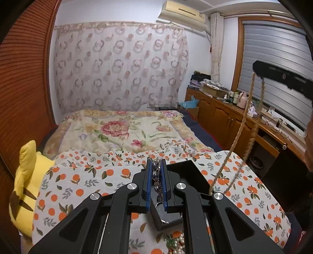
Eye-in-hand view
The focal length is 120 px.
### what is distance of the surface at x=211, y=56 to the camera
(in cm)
174.9 centimeters

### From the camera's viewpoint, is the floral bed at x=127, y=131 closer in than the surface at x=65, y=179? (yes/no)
No

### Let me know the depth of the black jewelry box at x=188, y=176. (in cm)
30.0 centimeters

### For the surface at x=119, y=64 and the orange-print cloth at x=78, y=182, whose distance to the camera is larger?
The surface at x=119, y=64

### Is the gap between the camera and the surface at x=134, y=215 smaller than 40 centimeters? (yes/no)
Yes

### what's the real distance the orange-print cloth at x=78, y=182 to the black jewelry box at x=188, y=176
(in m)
0.289 meters

